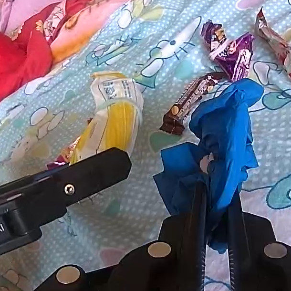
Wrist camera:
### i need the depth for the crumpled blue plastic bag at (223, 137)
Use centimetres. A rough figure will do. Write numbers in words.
eleven centimetres

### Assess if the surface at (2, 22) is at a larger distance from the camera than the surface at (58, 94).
yes

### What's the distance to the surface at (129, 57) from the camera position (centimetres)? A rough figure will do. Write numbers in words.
forty-one centimetres

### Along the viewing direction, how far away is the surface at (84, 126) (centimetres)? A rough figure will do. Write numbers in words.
thirty-six centimetres

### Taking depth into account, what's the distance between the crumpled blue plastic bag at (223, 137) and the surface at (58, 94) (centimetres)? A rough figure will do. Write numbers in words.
thirty-seven centimetres

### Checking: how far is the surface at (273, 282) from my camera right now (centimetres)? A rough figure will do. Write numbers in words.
seven centimetres

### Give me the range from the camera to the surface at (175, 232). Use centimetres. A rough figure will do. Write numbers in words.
nine centimetres

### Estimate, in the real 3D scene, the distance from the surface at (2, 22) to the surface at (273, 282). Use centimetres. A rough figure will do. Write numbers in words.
one hundred twenty-seven centimetres

